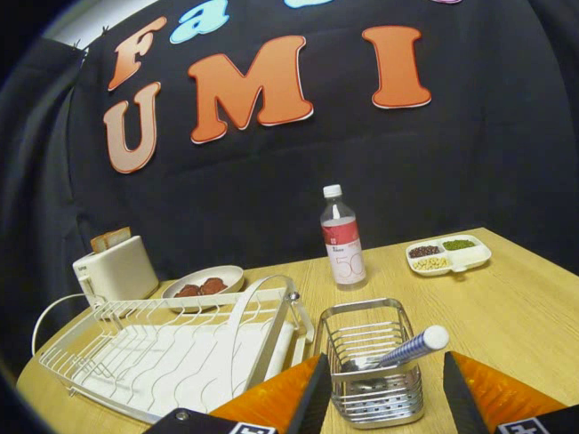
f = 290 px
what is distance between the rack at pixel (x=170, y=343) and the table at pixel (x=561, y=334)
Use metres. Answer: 0.515 metres
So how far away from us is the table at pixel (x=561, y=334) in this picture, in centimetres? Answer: 17.8 centimetres
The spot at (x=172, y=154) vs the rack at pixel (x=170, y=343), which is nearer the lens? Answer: the rack at pixel (x=170, y=343)
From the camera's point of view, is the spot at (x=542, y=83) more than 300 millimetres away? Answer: yes
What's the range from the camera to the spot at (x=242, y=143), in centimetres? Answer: 73.9 centimetres
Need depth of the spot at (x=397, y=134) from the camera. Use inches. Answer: 25.8 inches
